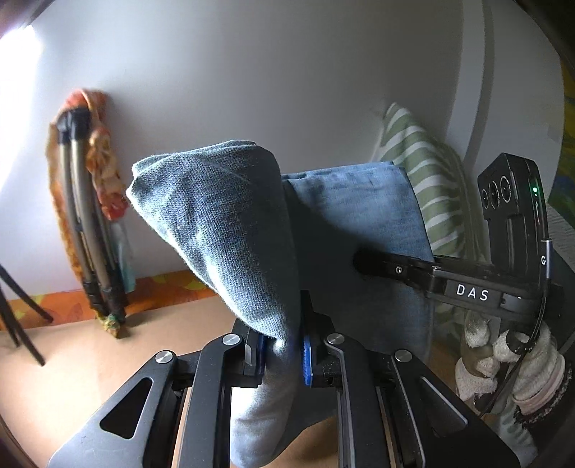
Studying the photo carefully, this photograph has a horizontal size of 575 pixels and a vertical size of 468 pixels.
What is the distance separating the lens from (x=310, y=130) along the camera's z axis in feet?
1.189

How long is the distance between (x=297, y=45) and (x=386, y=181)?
0.282 m

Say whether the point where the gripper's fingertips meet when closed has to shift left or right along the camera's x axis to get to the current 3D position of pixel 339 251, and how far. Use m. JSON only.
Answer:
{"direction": "right", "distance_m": 0.038}

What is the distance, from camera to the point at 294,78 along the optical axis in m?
0.288

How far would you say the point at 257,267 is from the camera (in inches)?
3.03

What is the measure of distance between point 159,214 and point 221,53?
28.3cm

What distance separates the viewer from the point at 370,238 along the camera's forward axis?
0.145 metres

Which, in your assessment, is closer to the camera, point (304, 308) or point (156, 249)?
point (304, 308)

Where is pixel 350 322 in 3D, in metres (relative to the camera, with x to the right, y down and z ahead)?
(0.047, 0.060, 0.142)

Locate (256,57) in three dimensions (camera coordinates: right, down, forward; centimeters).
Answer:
(-3.8, -25.6, 24.0)

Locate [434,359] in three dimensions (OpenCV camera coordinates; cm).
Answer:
(28.5, 23.3, 29.6)

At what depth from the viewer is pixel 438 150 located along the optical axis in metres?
0.436

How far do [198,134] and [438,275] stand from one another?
311 mm

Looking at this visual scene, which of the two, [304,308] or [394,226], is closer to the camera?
[304,308]

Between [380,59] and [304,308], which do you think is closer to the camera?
[304,308]

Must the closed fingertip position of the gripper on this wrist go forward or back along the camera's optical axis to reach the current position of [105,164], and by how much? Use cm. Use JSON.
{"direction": "forward", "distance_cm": 4.9}

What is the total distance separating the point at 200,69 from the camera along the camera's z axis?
213mm

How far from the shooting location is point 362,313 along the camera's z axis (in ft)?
0.470

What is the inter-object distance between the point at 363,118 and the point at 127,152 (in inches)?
17.53

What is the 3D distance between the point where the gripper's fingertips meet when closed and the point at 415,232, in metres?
0.104

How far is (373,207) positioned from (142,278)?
14.78 inches

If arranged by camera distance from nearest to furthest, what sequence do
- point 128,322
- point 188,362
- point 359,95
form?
point 188,362 < point 128,322 < point 359,95

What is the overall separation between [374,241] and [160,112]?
28.5 cm

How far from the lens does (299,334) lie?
8.5cm

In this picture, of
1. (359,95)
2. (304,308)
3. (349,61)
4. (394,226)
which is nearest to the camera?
(304,308)

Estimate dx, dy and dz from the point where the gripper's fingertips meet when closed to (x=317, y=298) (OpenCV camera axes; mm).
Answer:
(23, 7, 13)

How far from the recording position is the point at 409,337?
0.138 meters
